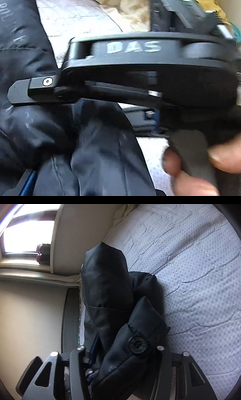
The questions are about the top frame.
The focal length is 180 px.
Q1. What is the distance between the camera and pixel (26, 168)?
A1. 10.0 centimeters, roughly.

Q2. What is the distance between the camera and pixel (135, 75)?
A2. 7.7 centimeters, roughly.

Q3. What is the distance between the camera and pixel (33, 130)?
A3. 9.9 centimeters, roughly.

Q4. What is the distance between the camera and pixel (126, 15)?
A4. 48.9 centimeters, roughly.

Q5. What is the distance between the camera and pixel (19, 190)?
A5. 7.3 centimeters, roughly.

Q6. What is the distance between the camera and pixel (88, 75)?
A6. 8.2 centimeters, roughly.

